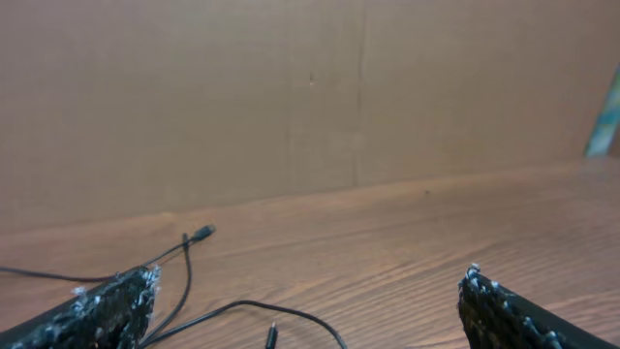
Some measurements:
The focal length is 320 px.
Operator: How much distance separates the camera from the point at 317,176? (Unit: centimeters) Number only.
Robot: 65.0
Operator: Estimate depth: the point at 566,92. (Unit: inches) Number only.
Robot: 30.0
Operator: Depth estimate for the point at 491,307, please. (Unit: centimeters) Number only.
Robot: 7.9
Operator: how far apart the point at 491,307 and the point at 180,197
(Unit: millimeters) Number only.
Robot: 582
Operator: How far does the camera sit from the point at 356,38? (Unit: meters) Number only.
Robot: 0.575
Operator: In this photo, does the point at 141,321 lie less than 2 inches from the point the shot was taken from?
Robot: no
